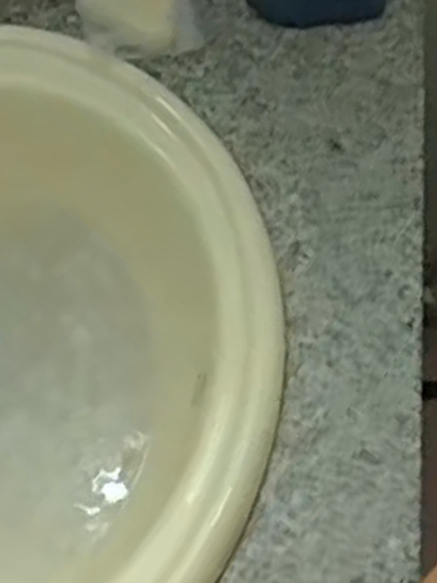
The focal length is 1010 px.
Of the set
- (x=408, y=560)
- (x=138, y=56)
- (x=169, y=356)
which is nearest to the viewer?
(x=408, y=560)

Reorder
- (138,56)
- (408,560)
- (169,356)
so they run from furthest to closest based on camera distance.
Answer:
(138,56) → (169,356) → (408,560)

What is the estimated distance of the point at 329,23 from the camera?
0.843m

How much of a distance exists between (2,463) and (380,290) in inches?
11.39

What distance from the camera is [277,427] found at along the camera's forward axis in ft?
2.130

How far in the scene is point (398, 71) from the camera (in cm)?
79.1

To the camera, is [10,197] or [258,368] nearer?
[258,368]

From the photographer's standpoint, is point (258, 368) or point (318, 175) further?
point (318, 175)

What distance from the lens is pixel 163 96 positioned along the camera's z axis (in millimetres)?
754

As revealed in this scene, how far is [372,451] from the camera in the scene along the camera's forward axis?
2.108 feet

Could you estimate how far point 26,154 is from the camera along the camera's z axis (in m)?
0.778

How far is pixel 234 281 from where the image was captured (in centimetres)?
68.4

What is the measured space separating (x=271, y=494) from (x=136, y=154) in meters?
0.272

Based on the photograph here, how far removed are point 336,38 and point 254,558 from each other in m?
0.423

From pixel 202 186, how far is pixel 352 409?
0.616 ft

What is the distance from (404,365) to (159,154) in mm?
230

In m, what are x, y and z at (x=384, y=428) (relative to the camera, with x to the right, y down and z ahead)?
(0.104, 0.086, 0.652)

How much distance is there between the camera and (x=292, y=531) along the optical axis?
616mm

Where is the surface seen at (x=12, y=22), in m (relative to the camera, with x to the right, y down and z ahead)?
(-0.166, -0.217, 0.792)

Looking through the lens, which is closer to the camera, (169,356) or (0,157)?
(169,356)

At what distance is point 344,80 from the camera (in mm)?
786

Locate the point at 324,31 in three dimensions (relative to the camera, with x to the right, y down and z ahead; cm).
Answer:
(8.6, -21.1, 81.7)

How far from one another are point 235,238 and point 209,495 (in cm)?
18.0
